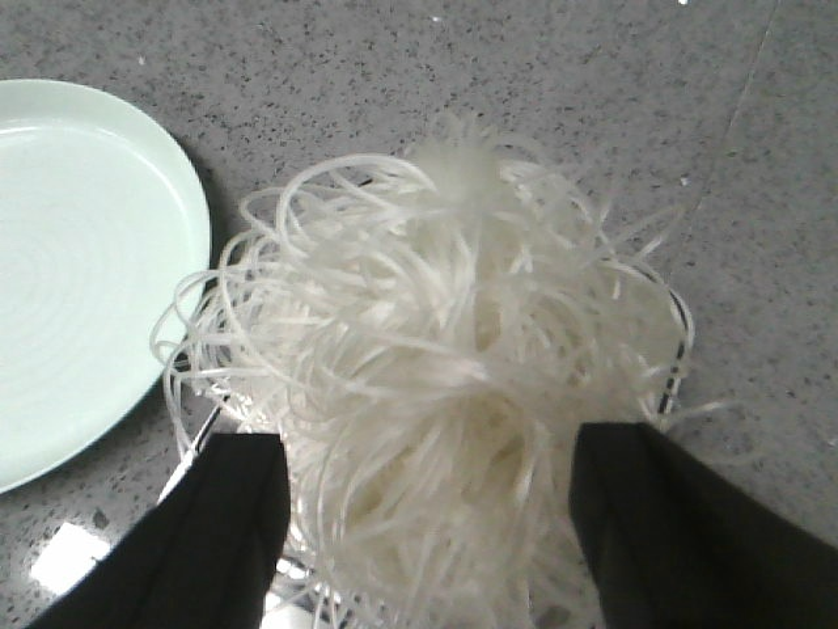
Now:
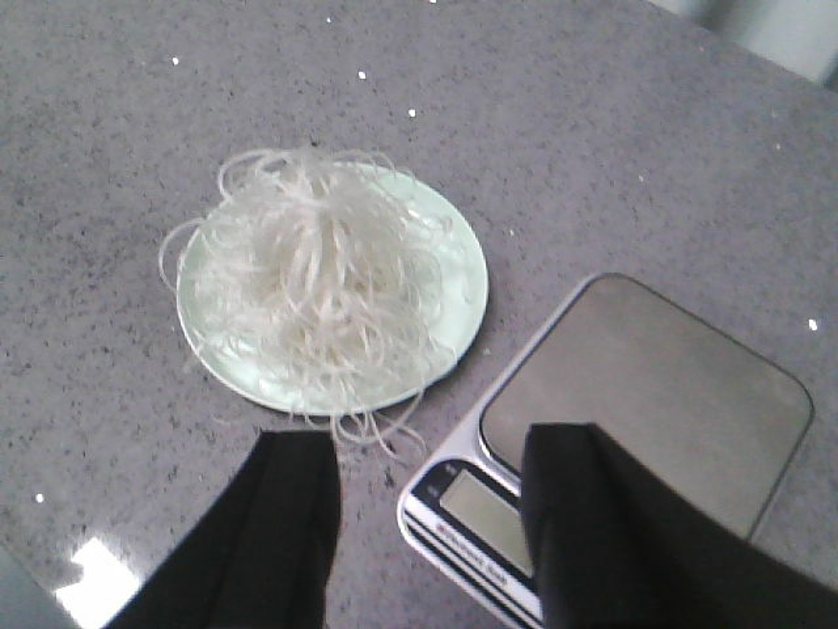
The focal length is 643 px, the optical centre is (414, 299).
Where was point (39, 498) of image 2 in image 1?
out of view
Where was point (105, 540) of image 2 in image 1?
out of view
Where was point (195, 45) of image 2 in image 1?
out of view
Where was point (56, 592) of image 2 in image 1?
out of view
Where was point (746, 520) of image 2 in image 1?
hidden
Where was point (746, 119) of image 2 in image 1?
out of view
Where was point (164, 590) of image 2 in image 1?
on the gripper
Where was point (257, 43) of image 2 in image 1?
out of view
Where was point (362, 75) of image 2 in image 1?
out of view
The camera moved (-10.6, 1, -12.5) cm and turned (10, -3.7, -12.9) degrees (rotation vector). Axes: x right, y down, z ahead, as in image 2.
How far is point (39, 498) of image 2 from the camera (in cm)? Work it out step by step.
Same point in image 1: out of view, so can't triangulate
Depth by eye ~ 32.9 cm
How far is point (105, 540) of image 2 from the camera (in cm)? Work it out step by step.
Same point in image 1: out of view, so can't triangulate
Depth by eye ~ 32.0 cm
